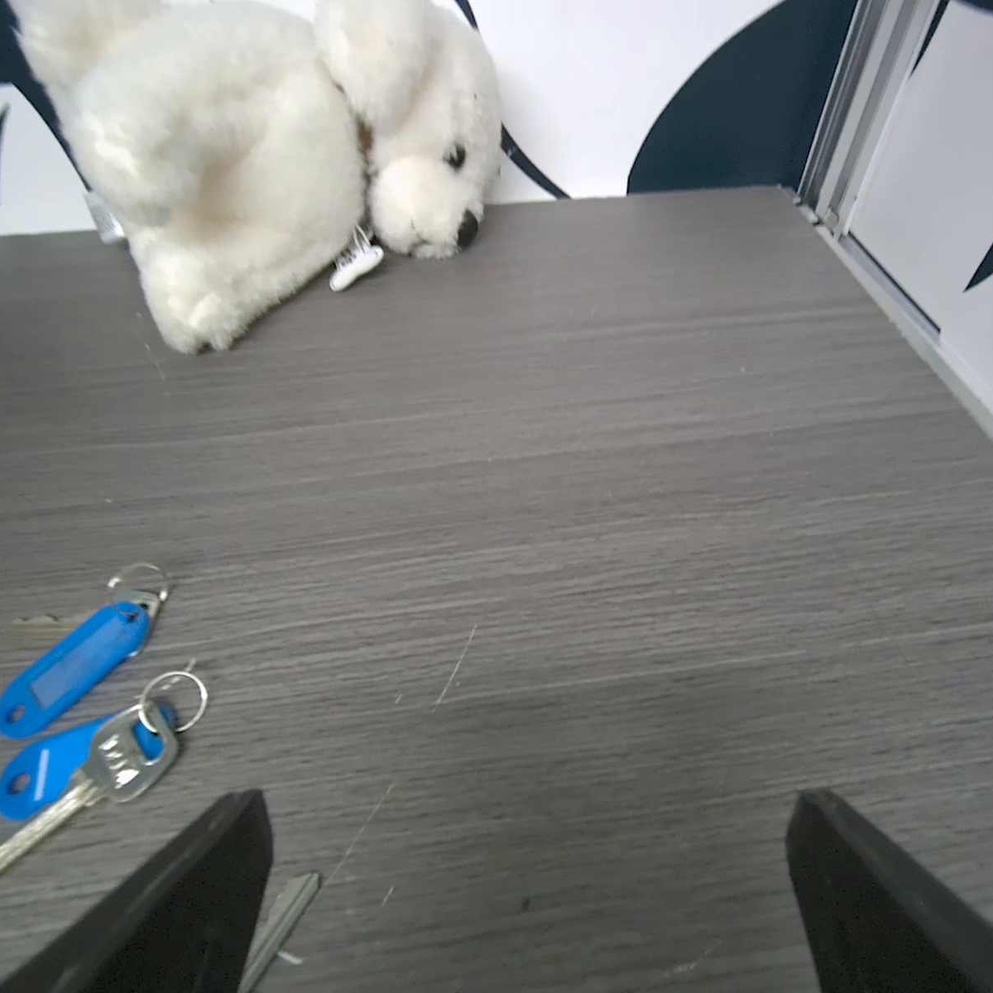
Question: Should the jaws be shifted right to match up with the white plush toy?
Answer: No.

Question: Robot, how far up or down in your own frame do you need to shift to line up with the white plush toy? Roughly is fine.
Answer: Up 12 cm.

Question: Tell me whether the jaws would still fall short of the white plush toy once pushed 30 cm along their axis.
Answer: No.

